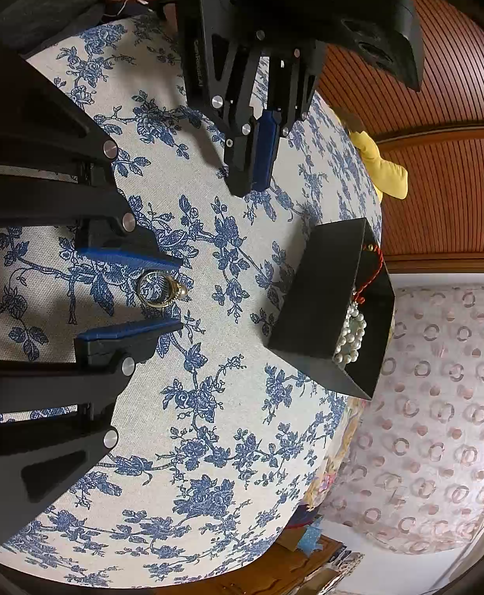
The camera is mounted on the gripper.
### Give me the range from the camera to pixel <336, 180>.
0.270 m

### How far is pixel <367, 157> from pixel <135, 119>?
0.643 m

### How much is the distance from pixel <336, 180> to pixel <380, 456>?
2.033 m

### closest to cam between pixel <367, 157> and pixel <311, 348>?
pixel <311, 348>

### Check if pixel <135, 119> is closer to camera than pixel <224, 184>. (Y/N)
Y

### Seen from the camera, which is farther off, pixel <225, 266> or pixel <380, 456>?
pixel <380, 456>

